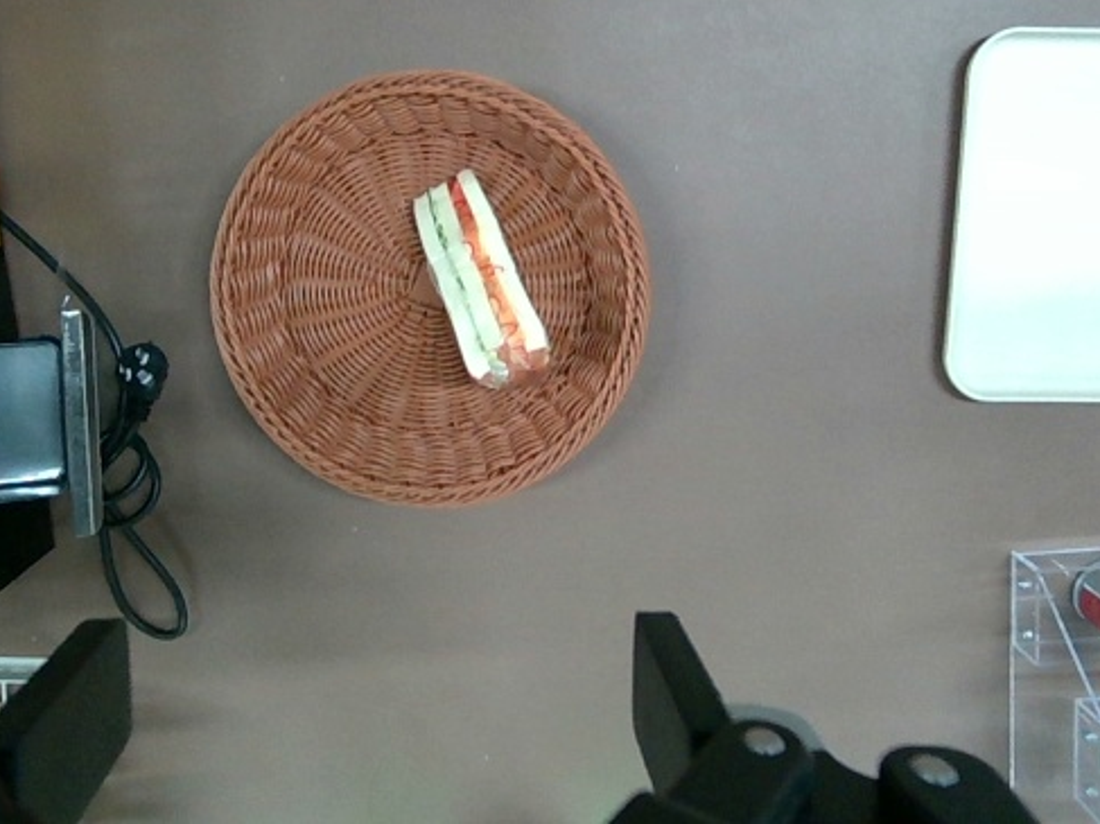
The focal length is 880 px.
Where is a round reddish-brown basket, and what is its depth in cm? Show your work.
Location: (308, 305)
Opposite edges: (211, 288), (649, 288)
Size in pixels = 649 - 211 = 438 px
Actual size ≈ 29.1 cm
Distance from the camera = focal length · actual size / size in pixels = 880 · 29.1 / 438 = 58.5 cm
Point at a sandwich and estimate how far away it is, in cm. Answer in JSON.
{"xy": [484, 283], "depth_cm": 53.7}
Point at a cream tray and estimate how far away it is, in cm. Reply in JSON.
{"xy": [1087, 215], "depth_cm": 62.0}
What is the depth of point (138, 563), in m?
0.660
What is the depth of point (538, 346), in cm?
51.5
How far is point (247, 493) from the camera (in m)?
0.654
